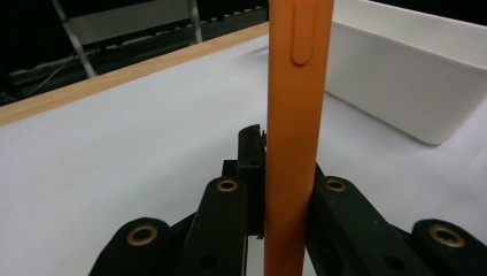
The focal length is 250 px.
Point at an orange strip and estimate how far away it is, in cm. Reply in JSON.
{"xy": [300, 16], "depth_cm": 5.4}
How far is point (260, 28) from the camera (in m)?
0.567
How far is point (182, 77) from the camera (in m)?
0.387
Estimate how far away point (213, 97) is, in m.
0.346
